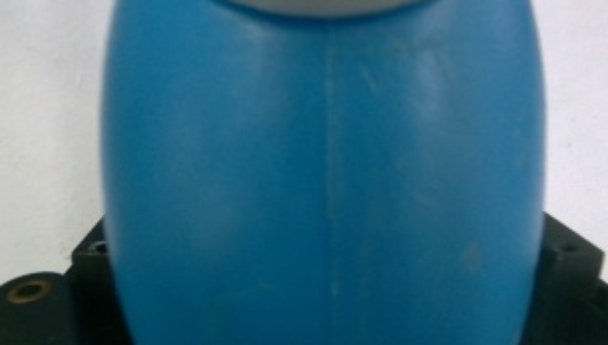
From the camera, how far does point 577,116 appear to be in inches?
9.65

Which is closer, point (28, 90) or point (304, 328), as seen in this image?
point (304, 328)

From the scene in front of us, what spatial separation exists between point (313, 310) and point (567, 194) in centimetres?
20.7

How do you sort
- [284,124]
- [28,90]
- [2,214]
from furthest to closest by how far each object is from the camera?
[28,90]
[2,214]
[284,124]

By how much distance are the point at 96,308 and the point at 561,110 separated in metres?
0.254

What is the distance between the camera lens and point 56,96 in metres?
0.246

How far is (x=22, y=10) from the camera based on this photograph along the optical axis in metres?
0.280

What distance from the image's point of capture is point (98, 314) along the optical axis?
0.074 meters

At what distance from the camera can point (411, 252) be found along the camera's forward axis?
0.193ft

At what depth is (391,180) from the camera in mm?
57

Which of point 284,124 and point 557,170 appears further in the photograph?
point 557,170

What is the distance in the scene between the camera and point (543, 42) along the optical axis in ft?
0.889

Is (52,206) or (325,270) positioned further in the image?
(52,206)

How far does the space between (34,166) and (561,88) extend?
294 millimetres

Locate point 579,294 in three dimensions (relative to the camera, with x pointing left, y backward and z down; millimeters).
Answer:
(-47, -77, 21)

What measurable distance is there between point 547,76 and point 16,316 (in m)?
0.278

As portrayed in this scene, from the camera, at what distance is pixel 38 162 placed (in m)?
0.224

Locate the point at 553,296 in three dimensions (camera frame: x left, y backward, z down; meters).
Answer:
(-0.043, -0.077, 0.021)

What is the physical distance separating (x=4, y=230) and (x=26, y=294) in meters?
0.175

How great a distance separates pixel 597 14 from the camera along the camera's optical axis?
28.3 cm

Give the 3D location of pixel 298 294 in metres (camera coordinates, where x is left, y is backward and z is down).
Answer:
(0.001, -0.058, 0.016)

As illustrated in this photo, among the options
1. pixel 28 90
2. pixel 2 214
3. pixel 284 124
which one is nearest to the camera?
pixel 284 124
